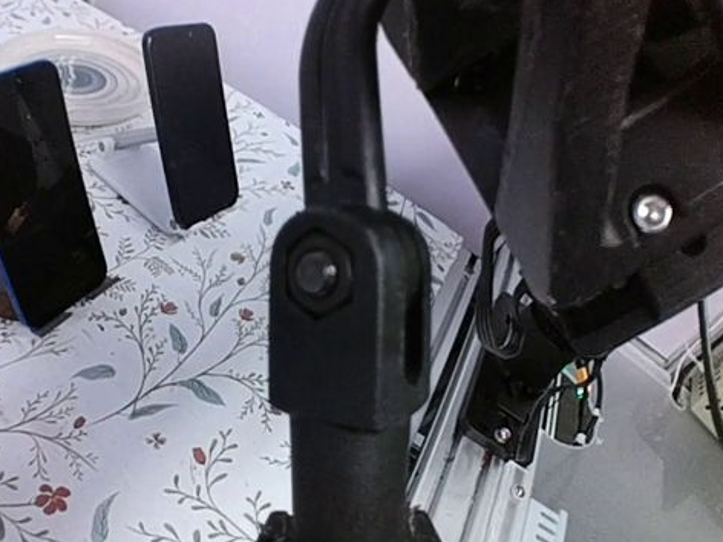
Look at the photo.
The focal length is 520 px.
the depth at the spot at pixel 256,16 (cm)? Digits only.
60.0
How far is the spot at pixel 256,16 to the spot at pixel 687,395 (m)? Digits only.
0.736
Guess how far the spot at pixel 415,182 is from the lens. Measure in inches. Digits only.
24.6
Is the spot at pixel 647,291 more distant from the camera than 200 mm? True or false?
false
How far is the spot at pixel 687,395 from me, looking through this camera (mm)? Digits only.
576
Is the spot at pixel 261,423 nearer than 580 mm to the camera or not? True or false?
true
